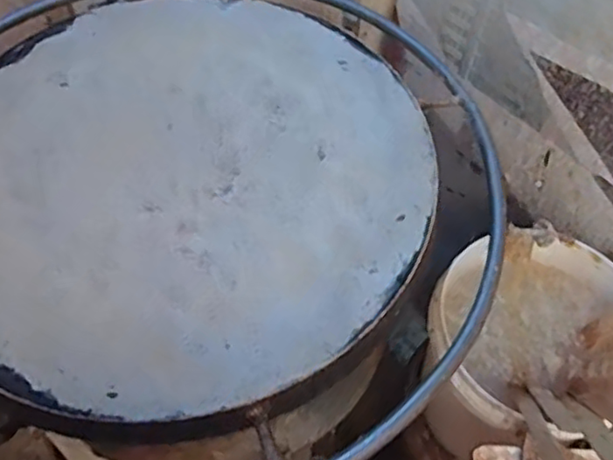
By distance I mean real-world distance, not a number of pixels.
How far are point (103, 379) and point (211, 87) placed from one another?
404 mm

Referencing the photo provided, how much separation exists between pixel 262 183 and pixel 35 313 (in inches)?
11.38

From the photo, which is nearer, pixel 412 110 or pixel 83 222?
pixel 83 222

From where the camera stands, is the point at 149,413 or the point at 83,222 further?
the point at 83,222

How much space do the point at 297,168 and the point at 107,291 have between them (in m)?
0.264

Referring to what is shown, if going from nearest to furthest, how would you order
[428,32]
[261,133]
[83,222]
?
[83,222]
[261,133]
[428,32]

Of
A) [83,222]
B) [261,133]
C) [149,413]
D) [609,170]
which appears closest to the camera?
[149,413]

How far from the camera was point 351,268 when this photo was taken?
0.715 metres

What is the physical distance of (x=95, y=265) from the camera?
2.351ft

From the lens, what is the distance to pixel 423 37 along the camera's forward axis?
1131mm

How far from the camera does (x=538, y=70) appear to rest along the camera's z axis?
3.268 feet

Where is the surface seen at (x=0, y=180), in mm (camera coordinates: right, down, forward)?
(-371, -60, 774)

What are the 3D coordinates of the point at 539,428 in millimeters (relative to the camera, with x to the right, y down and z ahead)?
(266, 227, 753)

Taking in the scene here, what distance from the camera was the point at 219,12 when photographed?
3.074 feet

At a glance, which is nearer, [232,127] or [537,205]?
[232,127]

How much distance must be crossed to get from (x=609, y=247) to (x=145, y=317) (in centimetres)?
75.5

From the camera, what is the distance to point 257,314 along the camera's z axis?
0.681 metres

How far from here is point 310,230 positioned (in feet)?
2.423

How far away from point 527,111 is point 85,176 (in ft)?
2.316

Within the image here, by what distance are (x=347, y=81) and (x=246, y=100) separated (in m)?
0.143

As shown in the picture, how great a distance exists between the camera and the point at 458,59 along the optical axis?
43.90 inches

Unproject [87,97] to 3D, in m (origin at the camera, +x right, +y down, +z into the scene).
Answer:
(-0.291, -0.175, 0.842)

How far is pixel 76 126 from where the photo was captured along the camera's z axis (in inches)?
32.00
